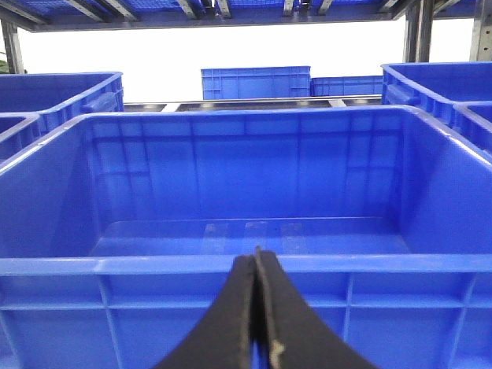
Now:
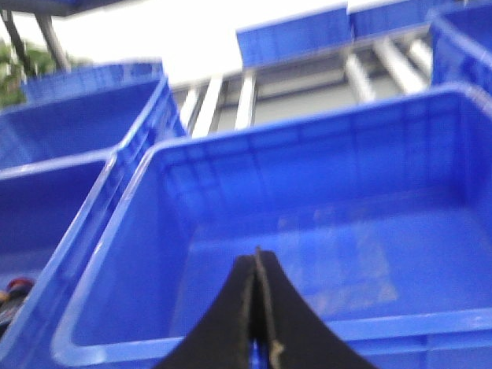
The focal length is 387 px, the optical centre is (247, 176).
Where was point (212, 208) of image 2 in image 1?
[136, 199]
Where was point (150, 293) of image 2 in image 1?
hidden
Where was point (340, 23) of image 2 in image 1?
[302, 80]
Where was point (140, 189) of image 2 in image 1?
[54, 145]
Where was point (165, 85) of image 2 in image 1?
[118, 79]
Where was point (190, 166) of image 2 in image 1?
[121, 144]
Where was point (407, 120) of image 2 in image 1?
[352, 133]
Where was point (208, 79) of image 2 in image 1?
[164, 104]
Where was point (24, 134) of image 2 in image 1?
out of view
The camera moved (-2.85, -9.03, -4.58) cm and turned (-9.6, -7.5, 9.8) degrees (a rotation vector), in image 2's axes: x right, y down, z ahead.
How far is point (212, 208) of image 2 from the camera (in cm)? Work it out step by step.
Match in image 1: (136, 199)
Lens distortion: small
With the camera's turn undone = (136, 199) rotated by (9.6, 7.5, -9.8) degrees = (189, 148)
Shift in y = 148 − 208 = -60 px
Pixels from centre = 148 − 176 = -28 px
Depth = (focal length × move down − pixels from centre × move ahead) ÷ shift = (387 × (-9.03) − (-28) × (-4.58)) ÷ (-60) = (-3494.61 − 128.24) ÷ (-60) = -3622.85 ÷ (-60) = 60.4 cm
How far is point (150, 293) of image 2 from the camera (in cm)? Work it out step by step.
Match in image 1: hidden, so can't triangulate
Estimated depth ≈ 45.9 cm
